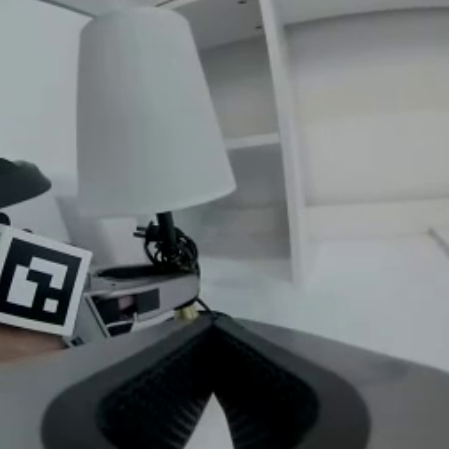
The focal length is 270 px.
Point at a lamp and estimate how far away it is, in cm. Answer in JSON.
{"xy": [148, 139], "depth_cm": 20.5}
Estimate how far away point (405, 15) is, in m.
0.456
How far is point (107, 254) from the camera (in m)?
0.945
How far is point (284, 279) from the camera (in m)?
0.469
